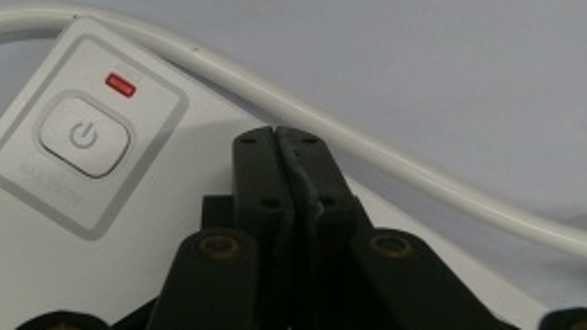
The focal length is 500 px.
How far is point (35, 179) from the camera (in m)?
0.104
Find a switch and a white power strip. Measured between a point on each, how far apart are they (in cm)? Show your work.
Switch: pixel (81, 134), depth ≈ 10.6 cm
White power strip: pixel (49, 232), depth ≈ 10.4 cm
Gap across the image ≈ 2.2 cm
Depth gap = 10.6 - 10.4 = 0.2 cm
Straight-line distance = sqrt(gap across the image^2 + depth gap^2) = sqrt(2.2^2 + 0.2^2) = 2.2 cm
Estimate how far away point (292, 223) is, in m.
0.078
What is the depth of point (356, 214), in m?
0.076
